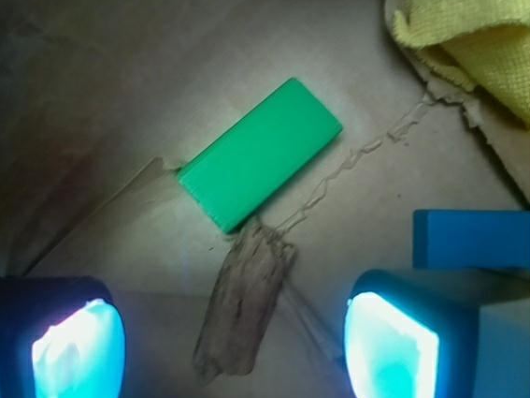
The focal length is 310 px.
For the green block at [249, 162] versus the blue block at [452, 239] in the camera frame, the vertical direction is up.
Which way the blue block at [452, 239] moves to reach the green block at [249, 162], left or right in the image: left.
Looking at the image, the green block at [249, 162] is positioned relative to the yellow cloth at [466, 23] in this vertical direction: down.
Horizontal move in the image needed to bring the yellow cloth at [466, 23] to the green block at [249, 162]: left.
